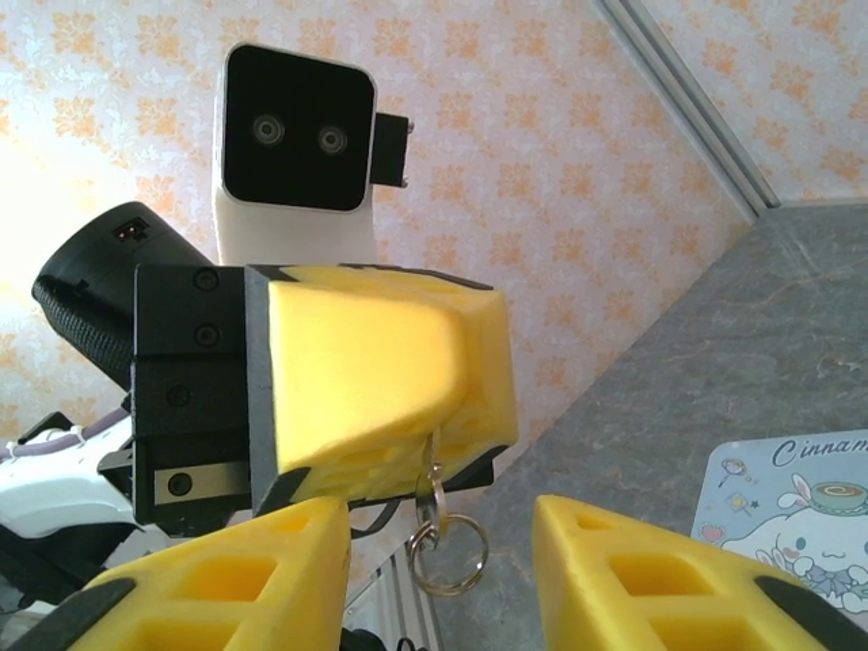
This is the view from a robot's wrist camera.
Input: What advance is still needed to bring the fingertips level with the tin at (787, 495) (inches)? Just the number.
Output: 7.5
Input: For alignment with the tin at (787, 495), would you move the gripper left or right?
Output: right
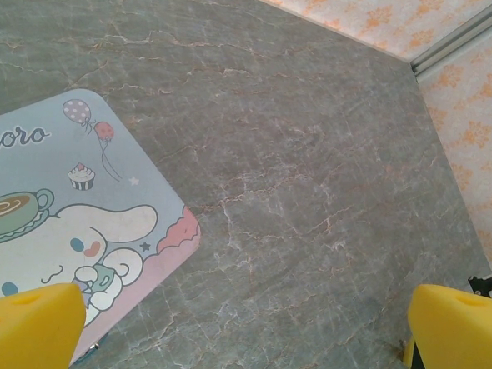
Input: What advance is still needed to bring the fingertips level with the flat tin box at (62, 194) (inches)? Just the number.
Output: 3.5
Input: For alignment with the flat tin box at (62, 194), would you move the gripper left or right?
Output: left
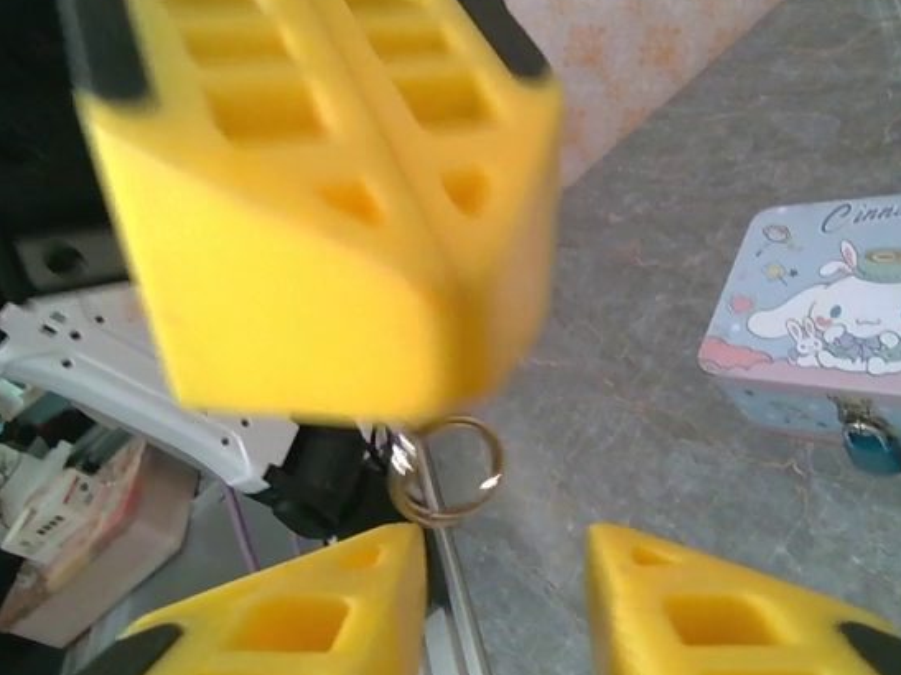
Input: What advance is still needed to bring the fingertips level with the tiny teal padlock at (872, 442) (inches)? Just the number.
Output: 8.1
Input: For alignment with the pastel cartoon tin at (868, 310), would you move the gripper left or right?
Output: right
